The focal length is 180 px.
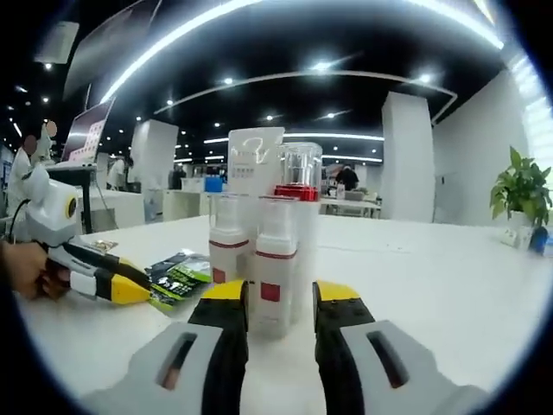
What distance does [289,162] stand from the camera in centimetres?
15.4

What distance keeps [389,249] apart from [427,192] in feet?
8.069

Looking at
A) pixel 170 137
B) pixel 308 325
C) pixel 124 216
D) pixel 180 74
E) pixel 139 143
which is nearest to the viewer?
pixel 308 325

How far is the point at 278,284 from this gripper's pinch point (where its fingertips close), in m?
0.014

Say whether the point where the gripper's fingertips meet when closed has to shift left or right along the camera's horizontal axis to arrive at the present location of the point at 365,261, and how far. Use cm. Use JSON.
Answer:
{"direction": "right", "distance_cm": 16.3}

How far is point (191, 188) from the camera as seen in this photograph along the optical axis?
118.37 inches

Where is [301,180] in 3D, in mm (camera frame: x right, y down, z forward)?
(18, -19, 151)

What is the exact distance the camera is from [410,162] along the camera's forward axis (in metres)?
2.091

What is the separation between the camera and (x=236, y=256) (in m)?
0.135

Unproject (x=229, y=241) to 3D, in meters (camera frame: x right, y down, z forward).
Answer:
(-0.039, 0.030, 0.135)

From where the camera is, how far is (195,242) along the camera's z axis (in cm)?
38.7

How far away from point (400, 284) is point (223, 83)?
11.830 ft

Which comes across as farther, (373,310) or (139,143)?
(139,143)

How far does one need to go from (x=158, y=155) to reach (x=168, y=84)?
1975 millimetres

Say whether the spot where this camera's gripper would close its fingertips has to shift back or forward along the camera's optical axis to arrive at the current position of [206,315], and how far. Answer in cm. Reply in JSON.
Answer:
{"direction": "back", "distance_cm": 6.2}

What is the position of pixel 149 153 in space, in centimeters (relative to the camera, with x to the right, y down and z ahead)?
(-325.2, -122.8, 355.8)

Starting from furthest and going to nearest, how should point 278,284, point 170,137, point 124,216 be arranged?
point 170,137 → point 124,216 → point 278,284

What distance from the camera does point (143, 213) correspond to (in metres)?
1.653

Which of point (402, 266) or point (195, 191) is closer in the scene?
point (402, 266)

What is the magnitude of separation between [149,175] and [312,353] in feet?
15.753

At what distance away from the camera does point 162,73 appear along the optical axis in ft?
6.811

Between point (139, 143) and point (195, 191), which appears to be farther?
point (139, 143)

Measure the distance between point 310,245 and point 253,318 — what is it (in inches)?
3.23

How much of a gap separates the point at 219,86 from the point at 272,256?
3.591 meters

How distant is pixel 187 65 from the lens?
2.048 metres

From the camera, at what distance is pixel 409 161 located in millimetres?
2101

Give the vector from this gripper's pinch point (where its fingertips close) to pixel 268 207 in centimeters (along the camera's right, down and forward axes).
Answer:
(-2.0, -5.2, 0.4)
